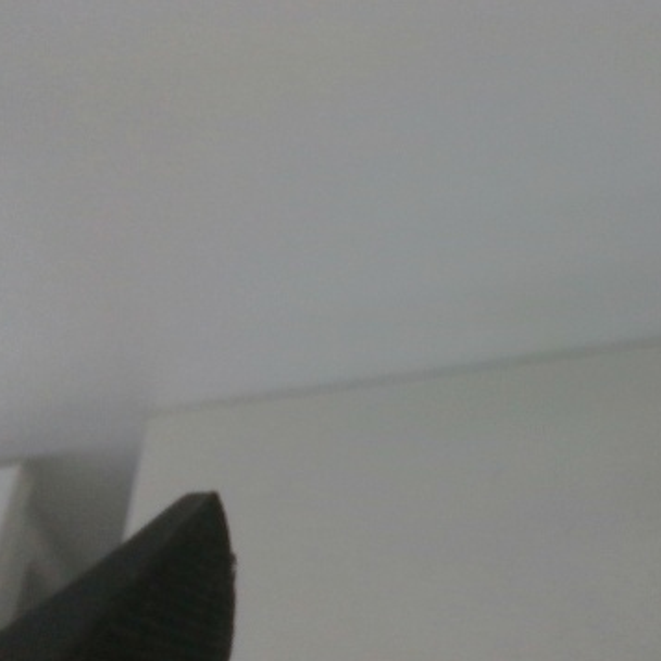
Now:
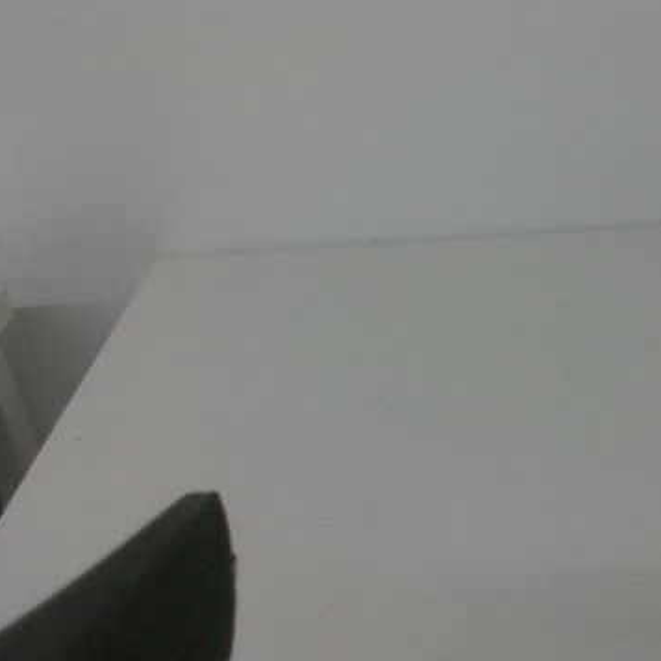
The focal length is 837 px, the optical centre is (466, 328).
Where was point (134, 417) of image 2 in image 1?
hidden
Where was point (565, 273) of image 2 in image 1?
[529, 416]
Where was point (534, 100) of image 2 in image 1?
[494, 273]
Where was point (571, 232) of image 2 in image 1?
[531, 355]
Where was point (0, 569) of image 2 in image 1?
out of view
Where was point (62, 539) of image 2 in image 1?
out of view
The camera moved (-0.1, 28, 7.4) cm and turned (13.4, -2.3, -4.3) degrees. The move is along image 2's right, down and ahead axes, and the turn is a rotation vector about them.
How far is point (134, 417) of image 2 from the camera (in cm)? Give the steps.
Match in image 1: hidden, so can't triangulate
Depth ≈ 46.8 cm
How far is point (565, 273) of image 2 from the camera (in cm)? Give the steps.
Match in image 1: (529, 416)
Lens distortion: small
Corrected for the turn = (529, 416) rotated by (-13.4, 2.3, 4.3) degrees = (553, 630)
Shift in y = 630 - 273 = 357 px
Pixels from centre = 630 - 328 = 302 px
Depth = (focal length · move down - pixels from centre · move ahead) / shift = (837 · 28 - 302 · 7.4) / 357 = (23436 - 2234.8) / 357 = 21201.2 / 357 = 59.4 cm
